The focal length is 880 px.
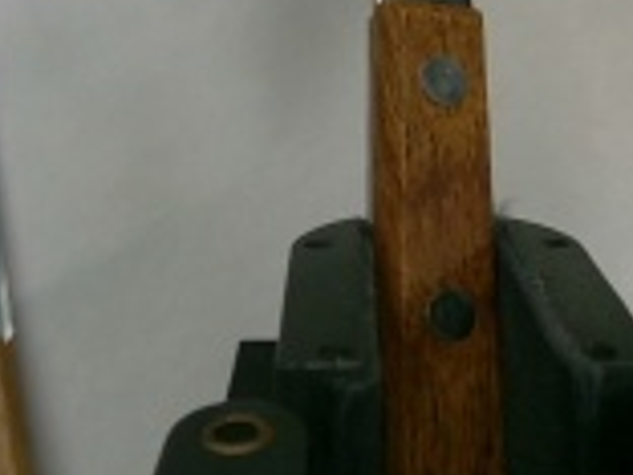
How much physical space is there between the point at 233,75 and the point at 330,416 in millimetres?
108

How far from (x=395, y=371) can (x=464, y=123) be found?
2.5 centimetres

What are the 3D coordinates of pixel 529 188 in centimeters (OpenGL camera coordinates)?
(4.0, 0.9, -16.3)

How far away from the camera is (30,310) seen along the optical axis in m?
0.148

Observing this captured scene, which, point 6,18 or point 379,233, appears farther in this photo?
point 6,18

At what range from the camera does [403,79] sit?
0.088 metres

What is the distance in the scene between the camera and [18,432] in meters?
0.133

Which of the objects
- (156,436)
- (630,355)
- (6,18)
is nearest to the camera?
(630,355)

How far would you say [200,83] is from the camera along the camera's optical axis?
16.5 cm

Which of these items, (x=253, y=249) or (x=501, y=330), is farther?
(x=253, y=249)

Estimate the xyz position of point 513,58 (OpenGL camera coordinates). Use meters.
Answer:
(0.039, 0.035, -0.173)

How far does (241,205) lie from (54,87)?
0.041 meters

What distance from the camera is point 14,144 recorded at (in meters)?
0.158

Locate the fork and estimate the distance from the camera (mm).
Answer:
(436, 294), 83 mm

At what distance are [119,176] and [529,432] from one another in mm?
101

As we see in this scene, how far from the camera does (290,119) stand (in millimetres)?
164

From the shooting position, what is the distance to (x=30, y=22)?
0.546 ft

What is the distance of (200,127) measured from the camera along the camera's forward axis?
6.37 inches
